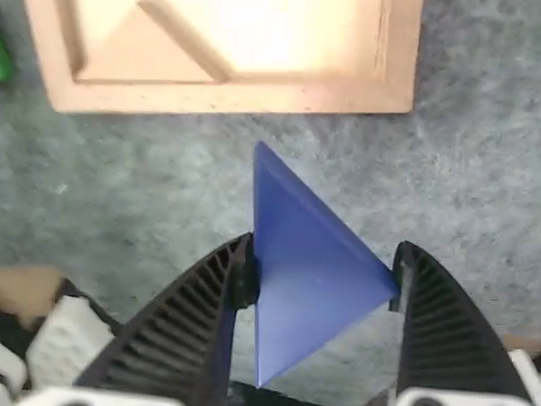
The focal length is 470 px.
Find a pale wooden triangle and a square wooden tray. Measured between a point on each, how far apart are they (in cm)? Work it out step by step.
Pale wooden triangle: at (143, 49), depth ~ 15.5 cm
Square wooden tray: at (232, 96), depth ~ 16.1 cm
Gap across the image ~ 3.1 cm
Depth gap = 16.1 - 15.5 = 0.6 cm
Straight-line distance = sqrt(gap across the image**2 + depth gap**2) = sqrt(3.1**2 + 0.6**2) = 3.2 cm
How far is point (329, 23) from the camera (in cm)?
15.6
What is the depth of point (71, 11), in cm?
15.5
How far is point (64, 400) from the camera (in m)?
0.073
